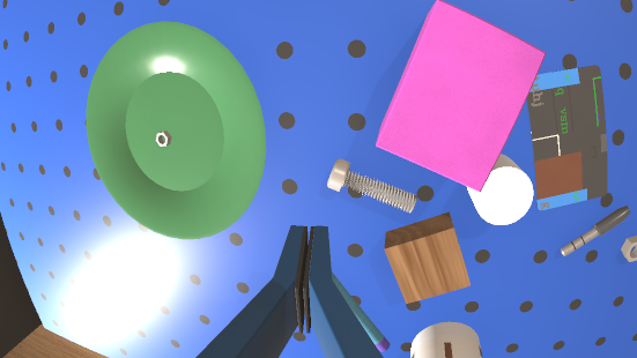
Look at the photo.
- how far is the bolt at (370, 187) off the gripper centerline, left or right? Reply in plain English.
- Approximately 2.8 cm to the right.
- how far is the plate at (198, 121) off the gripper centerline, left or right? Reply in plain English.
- Approximately 8.4 cm to the left.
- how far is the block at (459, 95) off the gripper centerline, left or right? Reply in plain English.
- Approximately 6.0 cm to the right.
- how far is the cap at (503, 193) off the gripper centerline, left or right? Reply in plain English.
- Approximately 9.8 cm to the right.
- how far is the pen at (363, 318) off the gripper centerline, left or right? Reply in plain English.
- Approximately 2.8 cm to the right.
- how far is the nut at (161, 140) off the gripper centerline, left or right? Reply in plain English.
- Approximately 11.5 cm to the left.
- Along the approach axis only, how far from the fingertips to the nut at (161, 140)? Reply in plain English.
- Roughly 12.0 cm ahead of the tips.
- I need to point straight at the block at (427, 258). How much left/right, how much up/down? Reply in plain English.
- Shift 6.2 cm to the right and 6.1 cm down.
